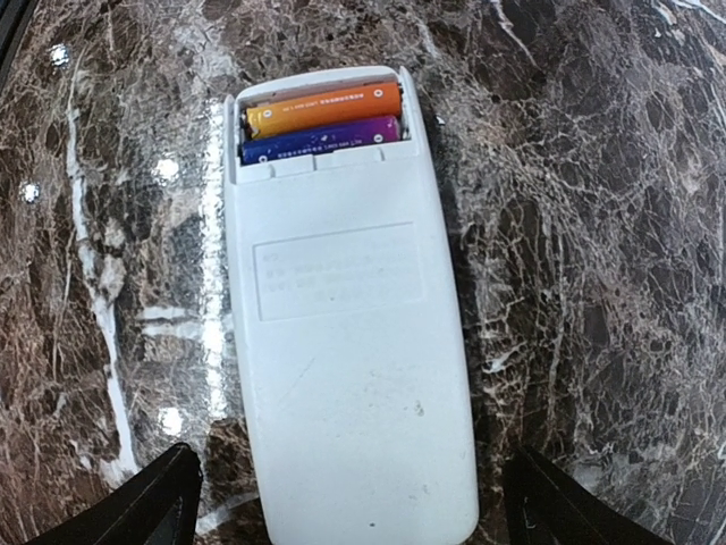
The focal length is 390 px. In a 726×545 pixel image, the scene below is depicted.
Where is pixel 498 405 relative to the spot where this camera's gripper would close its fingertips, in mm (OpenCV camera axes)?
(40, -15, 5)

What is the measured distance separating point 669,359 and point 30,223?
0.236 m

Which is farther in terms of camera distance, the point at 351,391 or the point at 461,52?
the point at 461,52

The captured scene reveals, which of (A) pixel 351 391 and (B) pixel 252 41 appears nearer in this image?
(A) pixel 351 391

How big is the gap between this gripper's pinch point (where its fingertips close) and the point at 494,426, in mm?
40

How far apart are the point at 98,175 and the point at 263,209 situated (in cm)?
7.6

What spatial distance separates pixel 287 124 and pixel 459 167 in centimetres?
5.1

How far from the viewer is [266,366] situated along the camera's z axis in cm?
8.6

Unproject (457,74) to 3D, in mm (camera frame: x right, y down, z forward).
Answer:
(34, -65, 112)

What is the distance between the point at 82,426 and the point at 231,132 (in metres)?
0.109

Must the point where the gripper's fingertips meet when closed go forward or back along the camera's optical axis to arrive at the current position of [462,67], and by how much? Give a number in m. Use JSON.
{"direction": "forward", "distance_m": 0.019}

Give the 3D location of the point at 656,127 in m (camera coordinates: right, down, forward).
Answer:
(0.112, -0.054, 0.106)

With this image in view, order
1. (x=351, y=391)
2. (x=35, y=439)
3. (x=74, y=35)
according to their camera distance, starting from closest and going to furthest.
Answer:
1. (x=351, y=391)
2. (x=35, y=439)
3. (x=74, y=35)

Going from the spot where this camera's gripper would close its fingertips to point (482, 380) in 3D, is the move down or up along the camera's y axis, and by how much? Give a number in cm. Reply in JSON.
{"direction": "up", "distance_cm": 2.3}

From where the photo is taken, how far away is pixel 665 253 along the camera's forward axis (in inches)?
3.96

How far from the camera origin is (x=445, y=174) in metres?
0.108

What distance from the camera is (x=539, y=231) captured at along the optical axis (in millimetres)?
104

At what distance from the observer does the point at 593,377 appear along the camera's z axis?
9.8 centimetres

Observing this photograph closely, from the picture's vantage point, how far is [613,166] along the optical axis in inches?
4.15

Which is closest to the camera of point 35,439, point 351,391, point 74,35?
point 351,391

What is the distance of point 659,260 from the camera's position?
3.96 inches

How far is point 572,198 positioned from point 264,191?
0.090 metres

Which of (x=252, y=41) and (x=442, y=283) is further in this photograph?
(x=252, y=41)

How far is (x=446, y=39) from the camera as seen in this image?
0.375 ft

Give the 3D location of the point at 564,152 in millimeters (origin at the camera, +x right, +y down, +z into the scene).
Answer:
(67, -38, 107)

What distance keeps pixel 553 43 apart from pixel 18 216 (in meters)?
0.217

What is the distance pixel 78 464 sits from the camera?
0.336 feet
